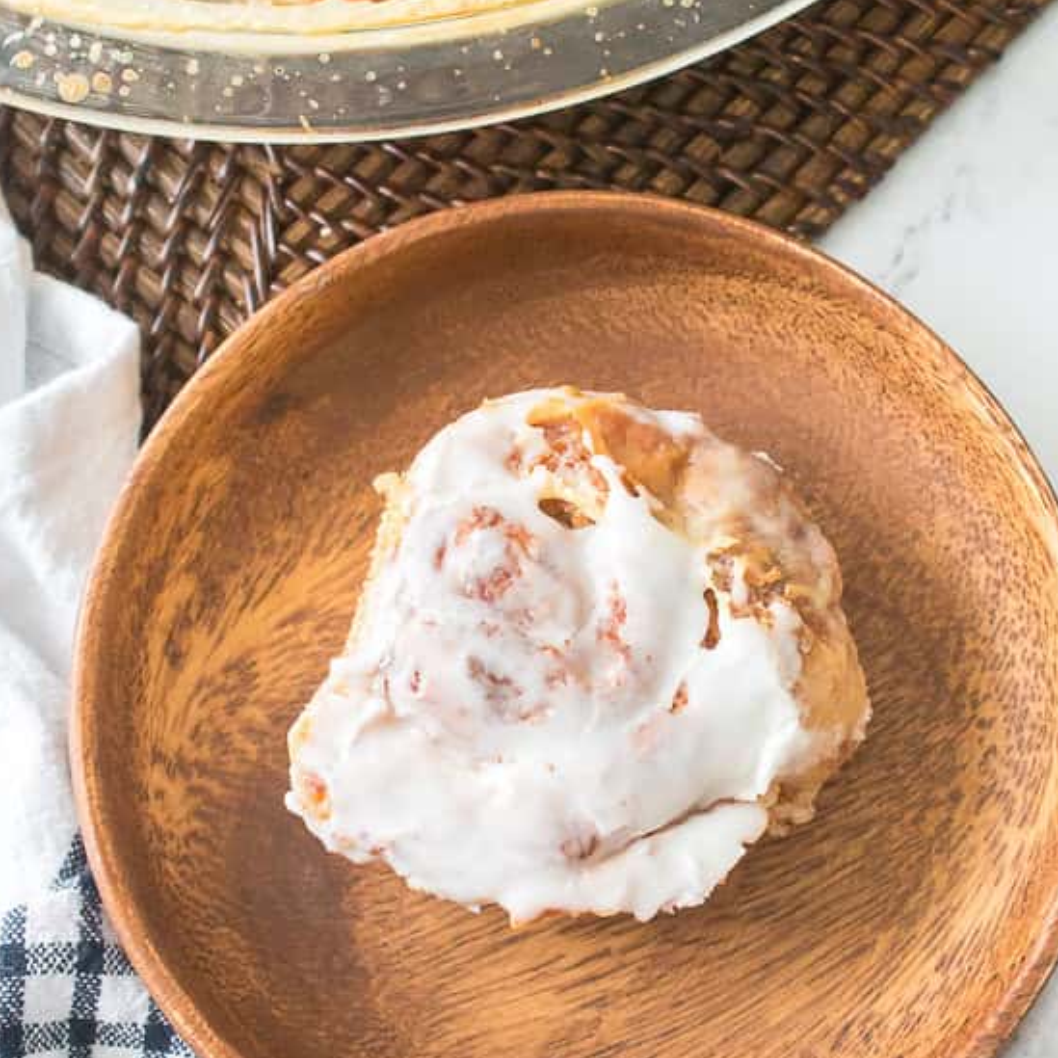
> Can you estimate how wide the cinnamon roll at pixel (582, 665) actually is? Tell me briefly.
Looks like 0.094 m.
